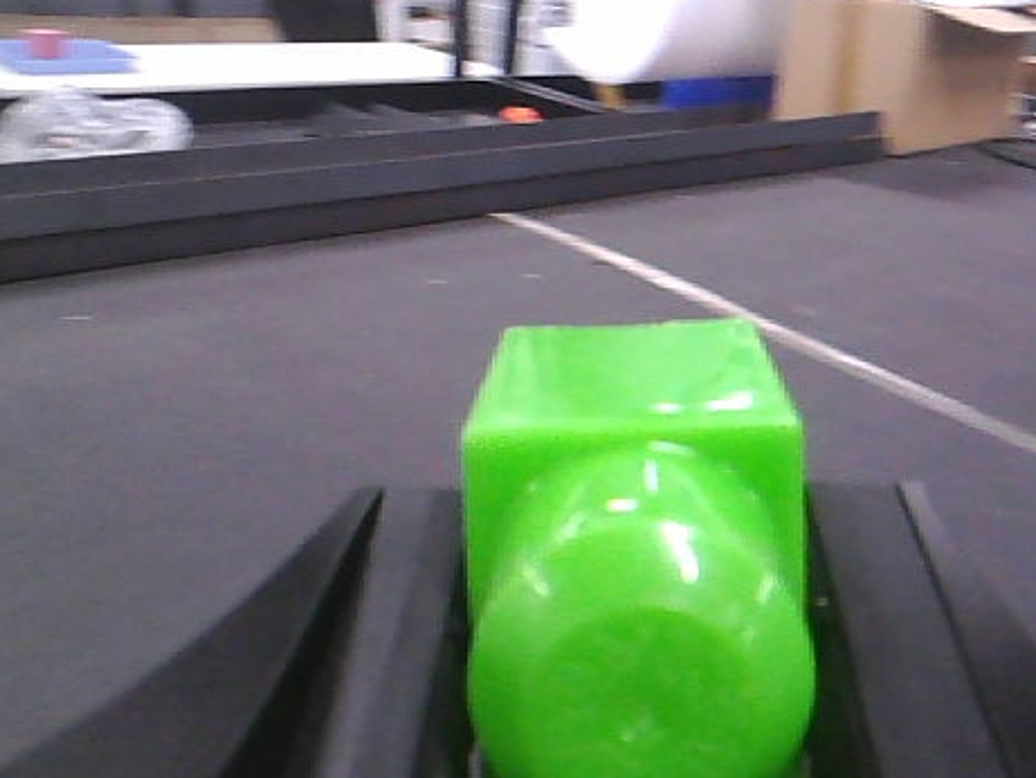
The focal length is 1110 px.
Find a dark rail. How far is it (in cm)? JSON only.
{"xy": [374, 178], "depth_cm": 122.1}
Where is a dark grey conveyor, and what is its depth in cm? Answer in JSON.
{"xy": [198, 405], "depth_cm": 80.2}
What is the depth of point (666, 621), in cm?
9.1
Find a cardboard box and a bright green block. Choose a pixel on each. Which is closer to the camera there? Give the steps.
Cardboard box: pixel (915, 57), depth: about 176.7 cm
Bright green block: pixel (634, 495), depth: about 9.8 cm
Depths: 9.8 < 176.7
Answer: bright green block
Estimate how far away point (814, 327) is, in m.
1.054
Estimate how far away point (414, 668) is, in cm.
9.5
